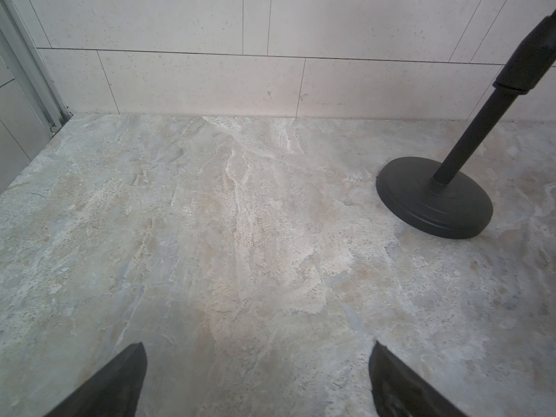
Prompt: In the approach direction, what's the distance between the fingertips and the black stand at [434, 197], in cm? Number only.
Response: 16.9

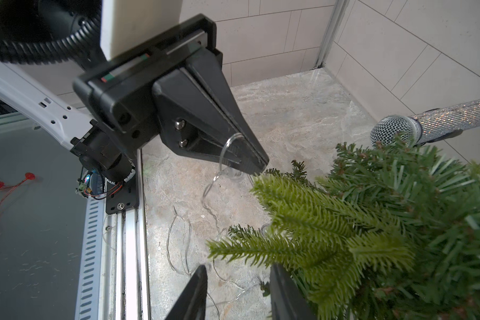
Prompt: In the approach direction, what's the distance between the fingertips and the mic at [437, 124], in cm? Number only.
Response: 17.2

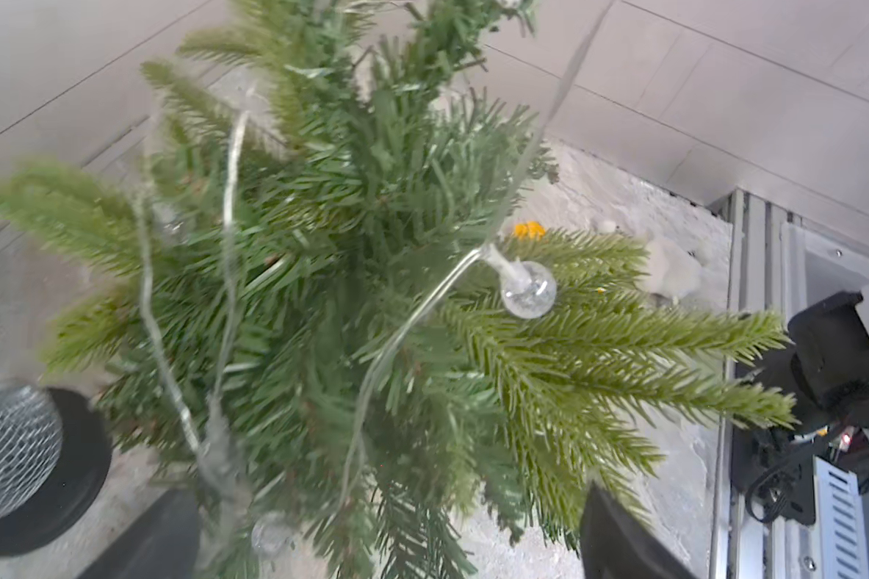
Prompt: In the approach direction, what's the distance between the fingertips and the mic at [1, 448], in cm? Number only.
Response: 6.8

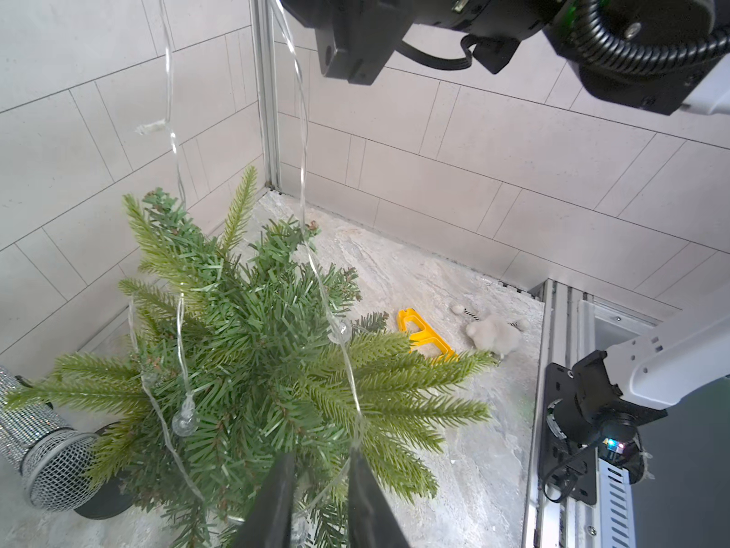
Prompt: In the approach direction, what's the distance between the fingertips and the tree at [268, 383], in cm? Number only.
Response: 9.4

